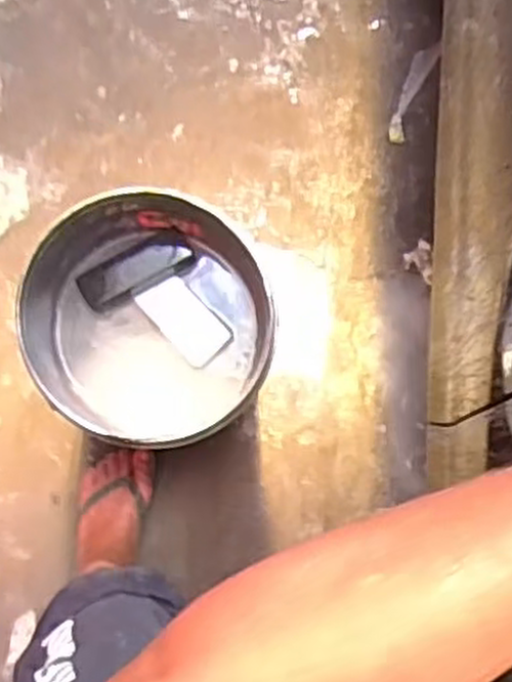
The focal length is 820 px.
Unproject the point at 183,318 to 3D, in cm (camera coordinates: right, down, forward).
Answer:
(-9.3, -2.7, 108.3)

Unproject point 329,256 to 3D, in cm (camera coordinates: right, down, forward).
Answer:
(11.4, -12.8, 127.9)

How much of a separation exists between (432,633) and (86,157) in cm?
114.6

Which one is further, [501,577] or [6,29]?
[6,29]

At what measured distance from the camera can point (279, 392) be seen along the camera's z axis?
1231 mm

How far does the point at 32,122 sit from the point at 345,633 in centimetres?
117.9

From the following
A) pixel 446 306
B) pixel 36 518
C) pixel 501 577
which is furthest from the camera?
pixel 36 518

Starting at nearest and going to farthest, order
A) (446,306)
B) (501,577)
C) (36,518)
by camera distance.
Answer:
(501,577) < (446,306) < (36,518)

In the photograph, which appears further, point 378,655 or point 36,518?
point 36,518

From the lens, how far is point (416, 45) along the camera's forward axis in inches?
51.75

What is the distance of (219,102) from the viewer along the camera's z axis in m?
1.296

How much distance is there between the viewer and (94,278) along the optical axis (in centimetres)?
107.9

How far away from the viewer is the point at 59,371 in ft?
3.364

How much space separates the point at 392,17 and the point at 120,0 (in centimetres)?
41.4

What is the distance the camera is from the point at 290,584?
0.255 m

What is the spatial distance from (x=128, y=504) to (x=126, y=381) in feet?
0.686

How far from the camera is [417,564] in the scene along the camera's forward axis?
246 mm

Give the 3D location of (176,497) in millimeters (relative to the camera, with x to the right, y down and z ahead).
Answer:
(-123, 243, 1256)

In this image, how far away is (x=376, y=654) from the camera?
23.8 centimetres

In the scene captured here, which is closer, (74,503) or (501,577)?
(501,577)

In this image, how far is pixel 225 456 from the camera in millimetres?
1274

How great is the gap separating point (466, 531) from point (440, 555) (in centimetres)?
1.1

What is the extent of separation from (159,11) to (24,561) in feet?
2.796
